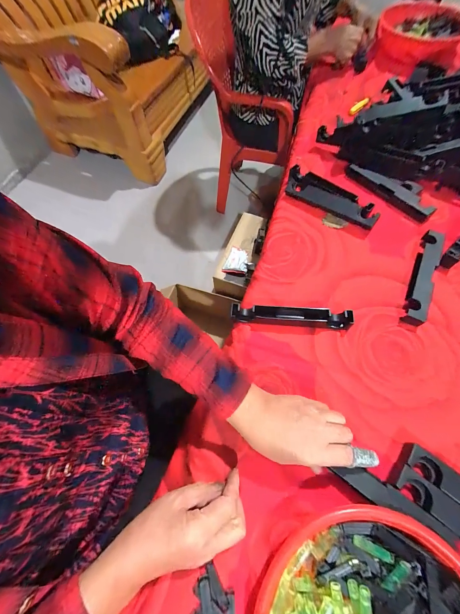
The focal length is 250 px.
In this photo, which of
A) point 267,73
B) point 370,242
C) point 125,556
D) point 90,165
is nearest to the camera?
point 125,556

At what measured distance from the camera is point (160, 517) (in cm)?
25.8

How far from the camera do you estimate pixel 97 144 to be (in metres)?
1.20

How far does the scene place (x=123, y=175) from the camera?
1338 millimetres

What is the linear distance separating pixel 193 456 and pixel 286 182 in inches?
23.53

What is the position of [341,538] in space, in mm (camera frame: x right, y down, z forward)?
(126, 261, 281)

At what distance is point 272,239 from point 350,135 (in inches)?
13.43

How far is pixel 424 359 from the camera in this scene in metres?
0.39

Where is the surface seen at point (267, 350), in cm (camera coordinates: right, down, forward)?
(6.2, 7.1, 40.9)

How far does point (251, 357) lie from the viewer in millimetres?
402

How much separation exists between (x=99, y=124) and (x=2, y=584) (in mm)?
1436

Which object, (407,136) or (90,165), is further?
(90,165)

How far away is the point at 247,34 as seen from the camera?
27.66 inches

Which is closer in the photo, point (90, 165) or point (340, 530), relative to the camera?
point (340, 530)

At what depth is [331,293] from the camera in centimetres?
46.3

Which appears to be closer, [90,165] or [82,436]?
[82,436]

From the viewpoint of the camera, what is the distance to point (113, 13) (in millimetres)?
1006

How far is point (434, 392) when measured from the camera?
36.7 cm

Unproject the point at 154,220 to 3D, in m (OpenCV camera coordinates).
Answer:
(-0.418, -0.482, 1.384)

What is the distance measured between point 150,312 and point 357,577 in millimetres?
364

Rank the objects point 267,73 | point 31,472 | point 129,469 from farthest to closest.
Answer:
point 267,73, point 129,469, point 31,472

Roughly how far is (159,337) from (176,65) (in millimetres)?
1652

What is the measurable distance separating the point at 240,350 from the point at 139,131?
45.13 inches
